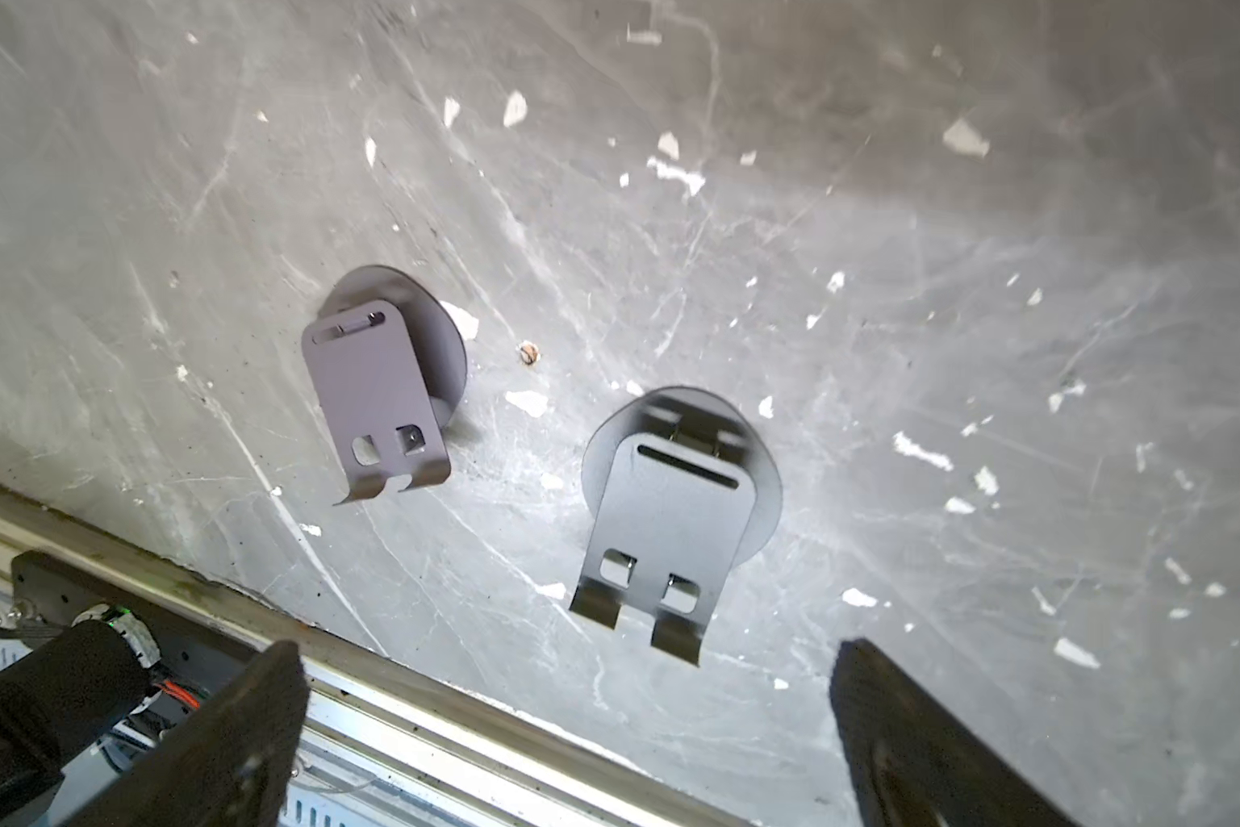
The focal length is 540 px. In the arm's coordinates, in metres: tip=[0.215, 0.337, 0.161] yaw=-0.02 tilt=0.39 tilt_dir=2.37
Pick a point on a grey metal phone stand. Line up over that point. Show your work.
Grey metal phone stand: at (679, 474)
Where the gripper would land: (661, 416)
Gap right in the picture ≈ 0.009 m
Gap up in the picture ≈ -0.016 m
Picture right, in the arm's axes = (cos(yaw), sin(yaw)) = (cos(-0.02), sin(-0.02)) = (1.000, -0.020)
Picture up, in the arm's axes = (-sin(yaw), cos(yaw)) = (0.020, 1.000)
Move = gap right × picture right + gap up × picture up = 0.009 × (1.000, -0.020) + (-0.016) × (0.020, 1.000) = (0.009, -0.016) m
New position = tip + move = (0.215, 0.337) + (0.009, -0.016) = (0.224, 0.321) m
Distance to move = √(0.009² + (-0.016)²) = 0.018 m
Lined up before moving (within 0.02 m)? 0.018 < 0.02, so yes
